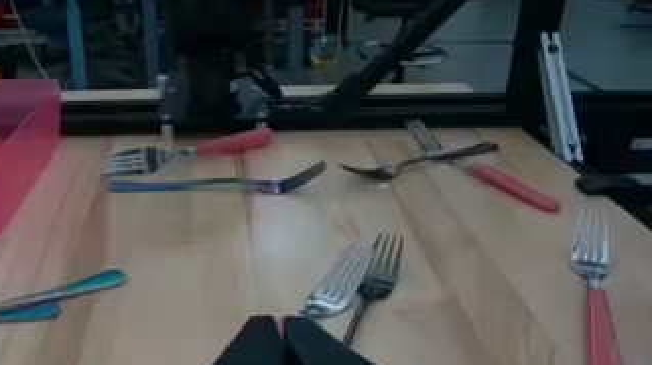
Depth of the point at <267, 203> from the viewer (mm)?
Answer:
I'd estimate 593 mm.
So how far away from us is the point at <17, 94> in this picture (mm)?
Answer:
Approximately 710 mm.
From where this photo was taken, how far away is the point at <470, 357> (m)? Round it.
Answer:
It's 0.41 m away.
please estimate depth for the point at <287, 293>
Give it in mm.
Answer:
Close to 462 mm.
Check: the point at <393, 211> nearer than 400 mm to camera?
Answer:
no
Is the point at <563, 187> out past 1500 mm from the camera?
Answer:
no
